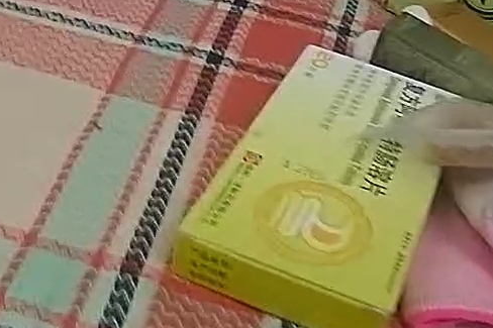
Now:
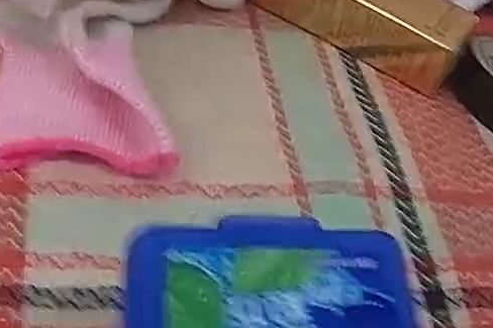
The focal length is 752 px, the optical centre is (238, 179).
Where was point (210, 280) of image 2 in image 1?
out of view
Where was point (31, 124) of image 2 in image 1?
[433, 285]
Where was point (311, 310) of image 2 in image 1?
out of view
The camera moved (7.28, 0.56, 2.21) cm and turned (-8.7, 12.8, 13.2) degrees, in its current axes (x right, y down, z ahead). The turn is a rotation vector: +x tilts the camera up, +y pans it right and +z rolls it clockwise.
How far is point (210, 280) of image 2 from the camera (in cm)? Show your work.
Match in image 1: out of view, so can't triangulate
Depth by eye ≈ 13.7 cm
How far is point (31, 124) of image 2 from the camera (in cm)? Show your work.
Match in image 1: (433, 285)
Lens distortion: too large to triangulate
Depth by eye ≈ 21.8 cm
